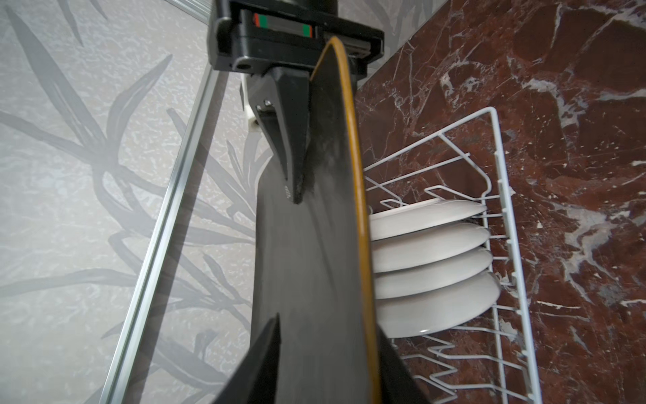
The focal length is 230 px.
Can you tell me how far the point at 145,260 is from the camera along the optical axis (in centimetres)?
40.1

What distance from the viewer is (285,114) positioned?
0.126 meters

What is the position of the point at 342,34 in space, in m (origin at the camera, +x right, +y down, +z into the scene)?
(0.012, -0.091, 0.132)

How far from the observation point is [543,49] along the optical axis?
0.982 ft

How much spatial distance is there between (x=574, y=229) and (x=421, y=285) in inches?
7.25

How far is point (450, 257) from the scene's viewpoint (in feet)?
0.695

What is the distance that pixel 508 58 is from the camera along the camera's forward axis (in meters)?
0.334

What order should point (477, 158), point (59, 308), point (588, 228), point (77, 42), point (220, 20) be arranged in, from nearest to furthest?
point (220, 20)
point (588, 228)
point (477, 158)
point (59, 308)
point (77, 42)

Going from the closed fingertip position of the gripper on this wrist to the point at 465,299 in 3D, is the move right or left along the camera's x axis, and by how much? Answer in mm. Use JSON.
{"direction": "right", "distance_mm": 125}

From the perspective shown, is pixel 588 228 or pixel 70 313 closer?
pixel 588 228

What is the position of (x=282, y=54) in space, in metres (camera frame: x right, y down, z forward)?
(-0.020, -0.069, 0.114)

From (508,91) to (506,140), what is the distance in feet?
0.231

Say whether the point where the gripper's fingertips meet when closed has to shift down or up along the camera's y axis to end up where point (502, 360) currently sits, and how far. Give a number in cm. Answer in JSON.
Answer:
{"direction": "down", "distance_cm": 12.1}

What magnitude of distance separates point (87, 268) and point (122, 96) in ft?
1.065

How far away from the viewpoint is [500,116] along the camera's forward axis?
0.325m

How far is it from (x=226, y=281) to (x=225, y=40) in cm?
47.7

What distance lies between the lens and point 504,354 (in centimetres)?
26.2

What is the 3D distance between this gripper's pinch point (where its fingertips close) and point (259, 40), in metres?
0.127

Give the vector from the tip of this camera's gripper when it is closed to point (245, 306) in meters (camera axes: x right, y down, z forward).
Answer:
(-0.169, 0.168, 0.410)

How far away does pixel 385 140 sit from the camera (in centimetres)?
52.9

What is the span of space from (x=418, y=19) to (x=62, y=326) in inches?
36.41

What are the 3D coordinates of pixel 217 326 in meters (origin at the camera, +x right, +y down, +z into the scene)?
(-0.217, 0.243, 0.468)

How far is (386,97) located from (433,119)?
174mm

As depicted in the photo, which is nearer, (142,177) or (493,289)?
(493,289)

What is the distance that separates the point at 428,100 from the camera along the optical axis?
44.6 cm

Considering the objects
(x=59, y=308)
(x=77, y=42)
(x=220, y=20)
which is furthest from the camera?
(x=77, y=42)

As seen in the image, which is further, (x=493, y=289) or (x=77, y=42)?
(x=77, y=42)
